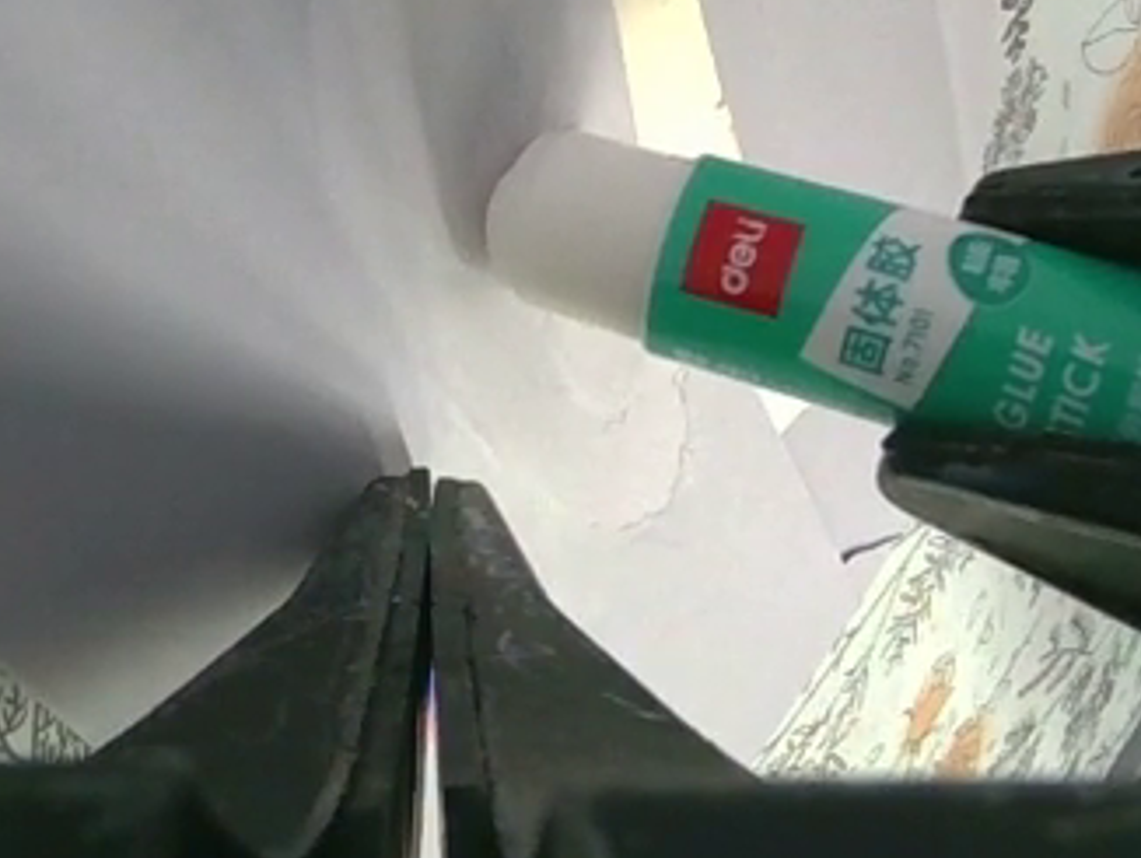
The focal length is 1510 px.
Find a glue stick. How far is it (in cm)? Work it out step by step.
Location: (859, 302)
Edge pixels: (922, 420), (972, 227)
Size in pixels = √((972 − 922)² + (420 − 227)²) = 199 px
Actual size ≈ 1.7 cm
Distance = focal length × actual size / size in pixels = 1510 × 1.7 / 199 = 12.9 cm
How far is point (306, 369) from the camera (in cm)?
13.8
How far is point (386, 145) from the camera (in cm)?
13.7
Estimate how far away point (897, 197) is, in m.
0.216
